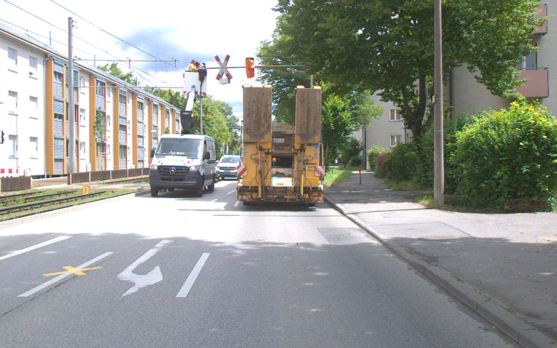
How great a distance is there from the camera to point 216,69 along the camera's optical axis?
31250mm

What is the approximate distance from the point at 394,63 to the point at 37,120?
87.0 feet

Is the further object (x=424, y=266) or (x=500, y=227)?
(x=500, y=227)

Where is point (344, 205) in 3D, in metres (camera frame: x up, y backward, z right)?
(-0.90, -18.25, 2.01)

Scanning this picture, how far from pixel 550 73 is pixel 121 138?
43484 millimetres

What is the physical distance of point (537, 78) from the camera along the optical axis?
83.2ft

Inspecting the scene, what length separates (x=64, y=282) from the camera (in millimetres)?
7434

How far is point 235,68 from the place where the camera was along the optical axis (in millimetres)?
30996

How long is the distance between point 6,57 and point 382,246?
1317 inches

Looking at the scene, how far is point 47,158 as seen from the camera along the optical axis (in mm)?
42795

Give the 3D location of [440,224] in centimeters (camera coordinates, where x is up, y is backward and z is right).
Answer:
(-104, -1295, 352)

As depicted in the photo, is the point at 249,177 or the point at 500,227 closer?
the point at 500,227

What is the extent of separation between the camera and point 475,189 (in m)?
16.2

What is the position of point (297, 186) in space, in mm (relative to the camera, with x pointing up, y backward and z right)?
(-349, -17099, 546)

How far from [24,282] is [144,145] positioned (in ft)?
202

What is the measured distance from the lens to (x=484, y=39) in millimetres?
20142

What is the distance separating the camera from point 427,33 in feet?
69.5

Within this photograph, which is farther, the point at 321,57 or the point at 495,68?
the point at 321,57

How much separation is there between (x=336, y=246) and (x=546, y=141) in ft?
25.3

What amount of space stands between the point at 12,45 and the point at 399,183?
86.4ft

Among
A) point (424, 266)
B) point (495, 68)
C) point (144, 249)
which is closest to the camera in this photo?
point (424, 266)

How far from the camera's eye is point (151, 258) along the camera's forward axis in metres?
9.24

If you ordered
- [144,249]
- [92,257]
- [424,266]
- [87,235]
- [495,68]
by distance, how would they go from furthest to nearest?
[495,68]
[87,235]
[144,249]
[92,257]
[424,266]
